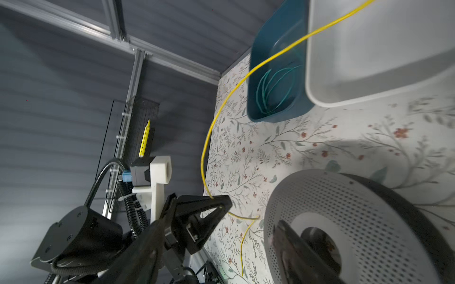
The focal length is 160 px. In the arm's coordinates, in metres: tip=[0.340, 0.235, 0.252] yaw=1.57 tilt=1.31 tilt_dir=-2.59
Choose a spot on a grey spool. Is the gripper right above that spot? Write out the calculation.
Grey spool: at (394, 250)
Spot straight below the gripper: (366, 229)
Gap right in the picture: about 0.015 m
Gap up in the picture: about -0.016 m
Picture right, in the arm's axes = (cos(yaw), sin(yaw)) = (cos(1.57), sin(1.57)) = (0.001, 1.000)
Picture up, in the arm's axes = (-sin(yaw), cos(yaw)) = (-1.000, 0.001)
Move = gap right * picture right + gap up * picture up = 0.015 * (0.001, 1.000) + (-0.016) * (-1.000, 0.001) = (0.016, 0.015) m
Goal = tip + move = (0.340, 0.235) + (0.016, 0.015) = (0.356, 0.250) m
Distance to move = sqrt(0.016^2 + 0.015^2) = 0.022 m
Lined up (within 0.02 m)? 0.022 >= 0.02, so no
